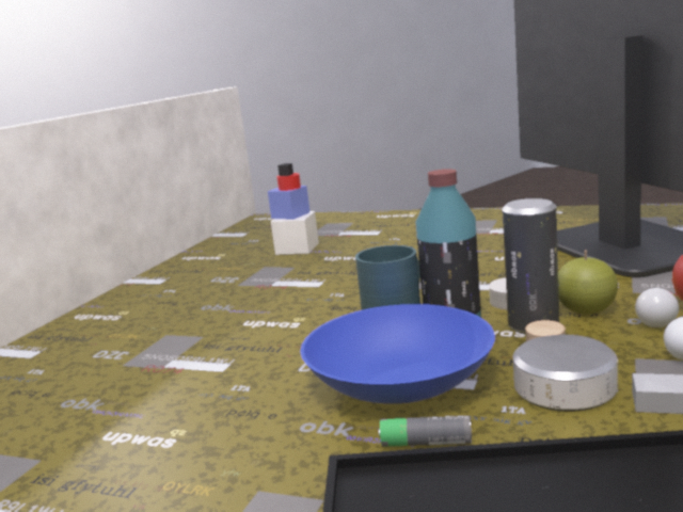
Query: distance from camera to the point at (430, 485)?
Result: 49.5 cm
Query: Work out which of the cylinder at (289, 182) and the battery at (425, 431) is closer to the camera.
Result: the battery
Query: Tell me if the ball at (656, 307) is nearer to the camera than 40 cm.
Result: no
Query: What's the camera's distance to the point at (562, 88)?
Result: 104.2 cm
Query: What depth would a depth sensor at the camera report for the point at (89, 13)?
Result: 262.8 cm
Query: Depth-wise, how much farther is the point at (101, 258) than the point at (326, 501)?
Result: 55.7 cm
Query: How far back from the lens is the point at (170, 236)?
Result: 119.1 cm
